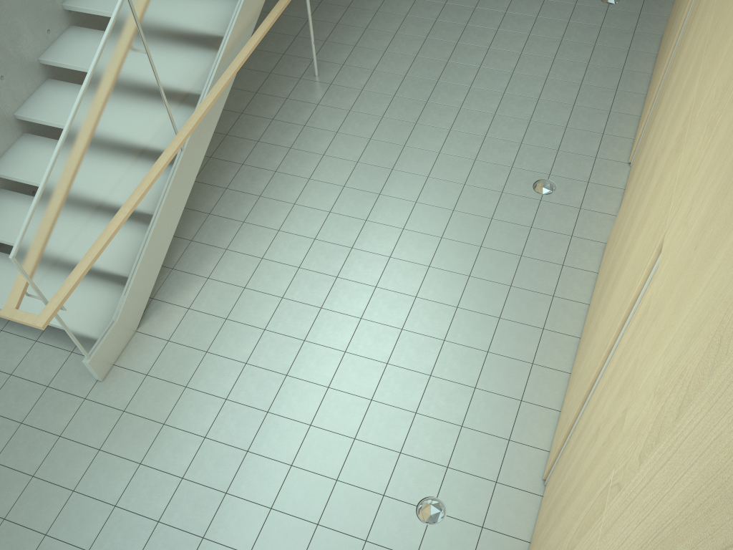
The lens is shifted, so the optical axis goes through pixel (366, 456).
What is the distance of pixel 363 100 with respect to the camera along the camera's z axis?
18.7ft

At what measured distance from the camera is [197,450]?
4.09 m

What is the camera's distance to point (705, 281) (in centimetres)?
130

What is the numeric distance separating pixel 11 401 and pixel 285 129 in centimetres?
339

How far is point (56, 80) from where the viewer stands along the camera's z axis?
5003 millimetres

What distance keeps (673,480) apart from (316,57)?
6136mm

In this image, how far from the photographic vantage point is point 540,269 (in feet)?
15.3

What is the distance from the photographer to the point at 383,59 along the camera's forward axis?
19.6 ft

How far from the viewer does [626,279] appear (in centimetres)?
270

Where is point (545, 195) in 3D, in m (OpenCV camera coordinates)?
(1.48, -2.16, 5.02)

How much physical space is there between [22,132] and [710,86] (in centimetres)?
511

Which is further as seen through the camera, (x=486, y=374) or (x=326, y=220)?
(x=326, y=220)

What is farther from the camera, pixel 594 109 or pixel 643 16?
pixel 643 16

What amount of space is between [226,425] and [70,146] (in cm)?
187

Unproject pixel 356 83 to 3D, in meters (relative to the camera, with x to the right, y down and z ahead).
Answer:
(-0.10, -3.58, 5.83)

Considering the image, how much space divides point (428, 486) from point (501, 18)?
530 centimetres

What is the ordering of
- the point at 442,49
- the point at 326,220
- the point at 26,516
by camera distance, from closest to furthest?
1. the point at 26,516
2. the point at 326,220
3. the point at 442,49

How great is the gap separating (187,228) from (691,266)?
4.48 m

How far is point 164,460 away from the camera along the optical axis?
407 cm

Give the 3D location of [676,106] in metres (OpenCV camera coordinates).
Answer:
(1.47, -1.66, 2.89)

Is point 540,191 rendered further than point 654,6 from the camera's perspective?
No

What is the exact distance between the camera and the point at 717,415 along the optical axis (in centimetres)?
96

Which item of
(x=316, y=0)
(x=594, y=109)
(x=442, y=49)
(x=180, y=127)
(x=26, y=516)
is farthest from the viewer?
(x=316, y=0)
